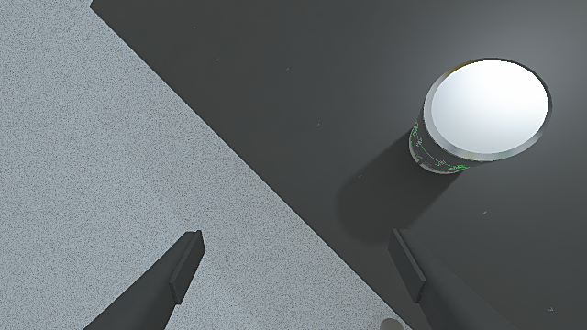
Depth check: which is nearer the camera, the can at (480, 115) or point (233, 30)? the can at (480, 115)
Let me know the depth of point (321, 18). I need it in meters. ~0.327 m
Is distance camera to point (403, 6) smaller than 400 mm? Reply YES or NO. YES
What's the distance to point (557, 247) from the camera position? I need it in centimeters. ~22.0 cm
